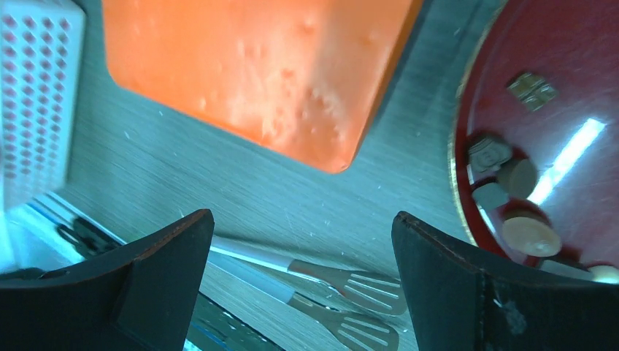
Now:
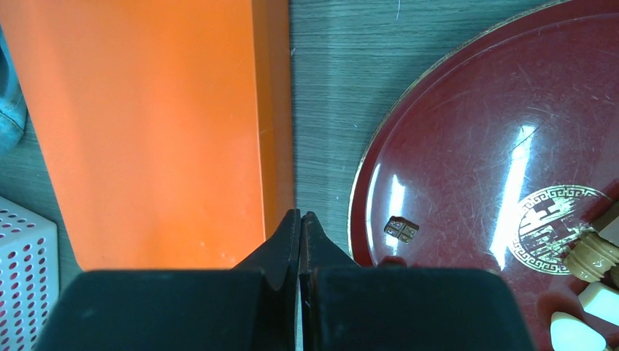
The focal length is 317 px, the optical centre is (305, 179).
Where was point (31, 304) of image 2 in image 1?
[44, 99]
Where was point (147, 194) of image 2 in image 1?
out of view
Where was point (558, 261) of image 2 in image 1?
out of view
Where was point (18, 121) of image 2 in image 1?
out of view
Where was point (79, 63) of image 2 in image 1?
out of view
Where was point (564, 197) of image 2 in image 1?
out of view
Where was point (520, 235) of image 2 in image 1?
out of view
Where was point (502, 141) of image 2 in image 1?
out of view
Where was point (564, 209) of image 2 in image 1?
out of view
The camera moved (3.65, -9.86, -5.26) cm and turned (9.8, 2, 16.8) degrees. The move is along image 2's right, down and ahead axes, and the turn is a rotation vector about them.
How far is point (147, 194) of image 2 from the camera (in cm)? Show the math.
Match in image 1: out of view, so can't triangulate
Depth by eye: about 24.3 cm
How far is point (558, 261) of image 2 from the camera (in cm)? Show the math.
Match in image 1: out of view, so can't triangulate
Depth by eye: about 23.0 cm
